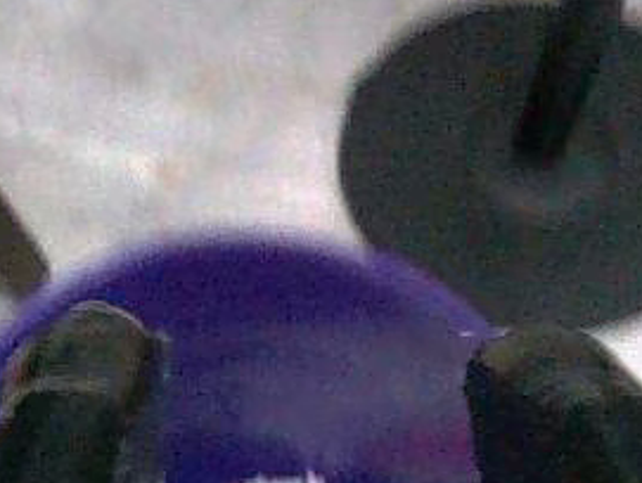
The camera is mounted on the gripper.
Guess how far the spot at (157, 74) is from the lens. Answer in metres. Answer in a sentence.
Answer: The spot at (157, 74) is at a depth of 0.762 m.
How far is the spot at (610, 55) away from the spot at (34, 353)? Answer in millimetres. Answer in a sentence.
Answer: The estimated distance from the spot at (34, 353) to the spot at (610, 55) is 714 mm.
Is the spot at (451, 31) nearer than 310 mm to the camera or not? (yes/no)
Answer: no
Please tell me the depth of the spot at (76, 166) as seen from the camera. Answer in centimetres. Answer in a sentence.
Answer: The depth of the spot at (76, 166) is 73.0 cm.
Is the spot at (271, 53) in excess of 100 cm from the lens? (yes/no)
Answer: no
